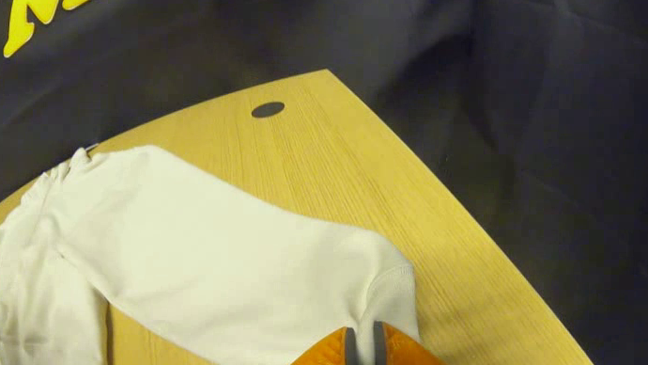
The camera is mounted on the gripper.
- depth of pixel (516, 126)
1) 50.9cm
2) 105.4cm
- 1) 50.9cm
- Pixel (170, 263) to the black cloth wall at (514, 88), how far?
1) 41.0cm
2) 101.2cm
3) 64.4cm
- 3) 64.4cm
- Please tell me the depth of the black cloth wall at (514, 88) as seen from the camera.
1) 48.4cm
2) 19.6cm
3) 30.8cm
- 1) 48.4cm
- Need depth of pixel (170, 263) from the camera.
1) 174.7cm
2) 91.9cm
3) 25.4cm
4) 48.3cm
- 3) 25.4cm
- Please report the distance between the lens and pixel (405, 186).
1) 28.9cm
2) 13.9cm
3) 60.0cm
- 1) 28.9cm
- Pixel (569, 198) to pixel (272, 346), how far?
1) 119.1cm
2) 55.9cm
- 2) 55.9cm
